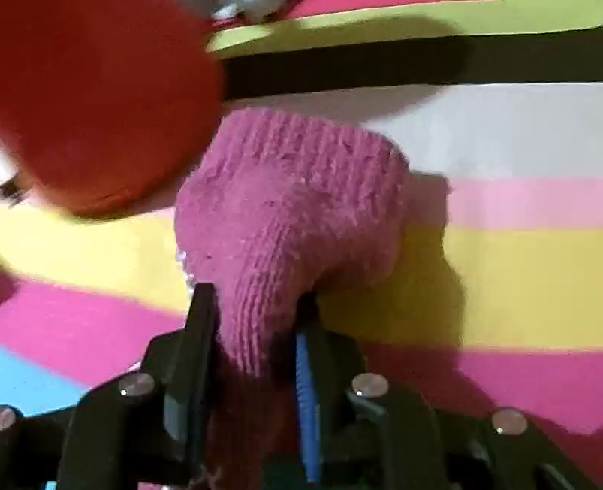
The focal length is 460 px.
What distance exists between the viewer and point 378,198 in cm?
13.5

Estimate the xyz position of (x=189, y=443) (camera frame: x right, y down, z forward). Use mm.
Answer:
(-18, 34, 71)

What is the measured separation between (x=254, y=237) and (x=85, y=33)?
12.0 cm

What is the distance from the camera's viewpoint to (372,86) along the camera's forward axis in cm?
22.0

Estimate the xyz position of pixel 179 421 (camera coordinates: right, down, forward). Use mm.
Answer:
(-20, 31, 73)

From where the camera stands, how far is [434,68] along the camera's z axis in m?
0.214

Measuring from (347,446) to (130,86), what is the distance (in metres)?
0.170

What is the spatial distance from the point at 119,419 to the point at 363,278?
0.085 m

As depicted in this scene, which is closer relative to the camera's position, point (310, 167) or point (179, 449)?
point (179, 449)

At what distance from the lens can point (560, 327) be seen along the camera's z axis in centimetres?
12.9

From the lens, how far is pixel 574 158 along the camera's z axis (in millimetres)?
158

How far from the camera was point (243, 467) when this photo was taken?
95 mm

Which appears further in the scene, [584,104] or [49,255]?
[49,255]

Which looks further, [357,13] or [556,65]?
[357,13]

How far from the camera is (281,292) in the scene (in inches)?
4.15

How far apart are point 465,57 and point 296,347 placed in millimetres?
180

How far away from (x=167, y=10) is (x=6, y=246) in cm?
17.0

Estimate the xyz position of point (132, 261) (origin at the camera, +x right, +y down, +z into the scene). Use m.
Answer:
(-0.076, 0.009, 0.201)

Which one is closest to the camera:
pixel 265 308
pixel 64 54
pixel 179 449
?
pixel 179 449

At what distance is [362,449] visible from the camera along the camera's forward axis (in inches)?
2.86

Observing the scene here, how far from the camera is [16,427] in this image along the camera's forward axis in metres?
0.065

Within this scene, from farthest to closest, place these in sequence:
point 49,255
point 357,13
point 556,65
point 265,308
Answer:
point 357,13
point 49,255
point 556,65
point 265,308
